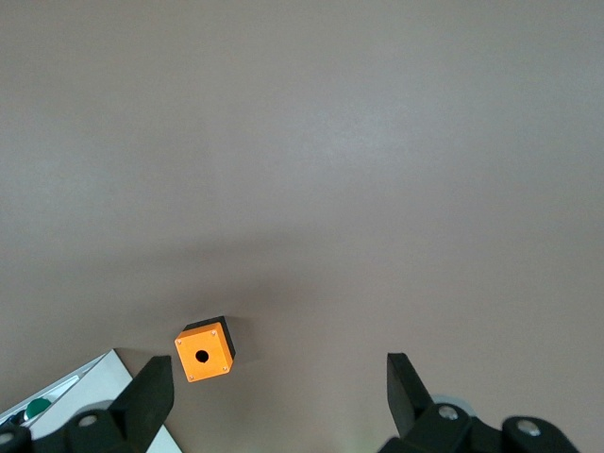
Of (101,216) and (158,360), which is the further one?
(101,216)

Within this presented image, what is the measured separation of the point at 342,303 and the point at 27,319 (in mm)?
567

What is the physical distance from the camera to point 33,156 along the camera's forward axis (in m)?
0.61

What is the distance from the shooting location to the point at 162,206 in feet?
2.05

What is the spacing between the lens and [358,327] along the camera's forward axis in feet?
2.16

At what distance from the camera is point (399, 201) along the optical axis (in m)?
0.63

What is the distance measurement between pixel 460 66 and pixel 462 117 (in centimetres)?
8.2

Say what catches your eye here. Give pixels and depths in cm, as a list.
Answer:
- orange cube (206, 346): 59.4 cm

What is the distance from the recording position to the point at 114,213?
2.056 feet

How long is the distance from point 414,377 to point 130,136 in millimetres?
619

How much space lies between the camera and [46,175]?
0.62m

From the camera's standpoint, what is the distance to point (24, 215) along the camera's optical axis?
626 millimetres

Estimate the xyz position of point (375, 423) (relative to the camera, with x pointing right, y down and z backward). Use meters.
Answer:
(0.134, 0.369, -0.685)

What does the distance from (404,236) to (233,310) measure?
32.9 centimetres

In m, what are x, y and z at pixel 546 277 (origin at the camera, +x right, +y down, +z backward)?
(0.433, 0.089, -0.646)

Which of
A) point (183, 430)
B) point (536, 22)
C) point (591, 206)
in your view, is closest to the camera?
point (536, 22)

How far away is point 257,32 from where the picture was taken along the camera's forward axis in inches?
23.09

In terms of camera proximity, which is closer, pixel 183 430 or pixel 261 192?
pixel 261 192
